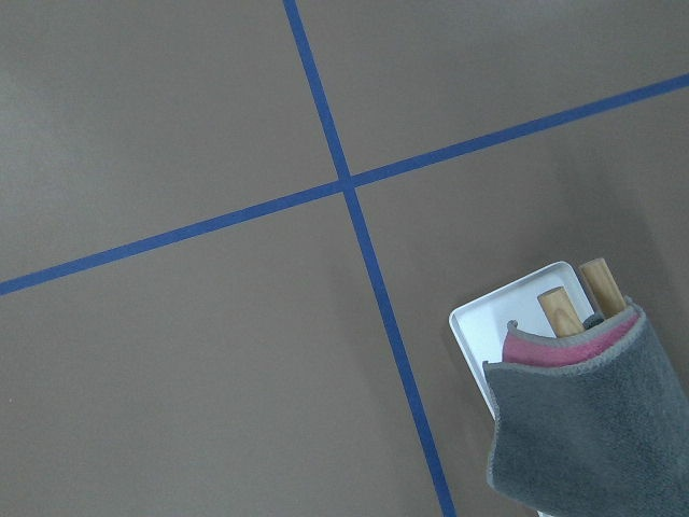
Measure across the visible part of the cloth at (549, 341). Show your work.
Real size ≈ 7.3 cm
Edge pixels: (502, 348), (625, 332)
Size in pixels = √((625 - 502)² + (348 - 332)²) = 124 px
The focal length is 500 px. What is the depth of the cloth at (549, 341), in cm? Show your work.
Distance = focal length · real size / size in pixels = 500 · 7.3 / 124 = 29.4 cm
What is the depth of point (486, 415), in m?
0.39
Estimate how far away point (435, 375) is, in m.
0.39
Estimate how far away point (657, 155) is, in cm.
40.7
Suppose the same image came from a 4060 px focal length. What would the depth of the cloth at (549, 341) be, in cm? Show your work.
Distance = focal length · real size / size in pixels = 4060 · 7.3 / 124 = 239.0 cm
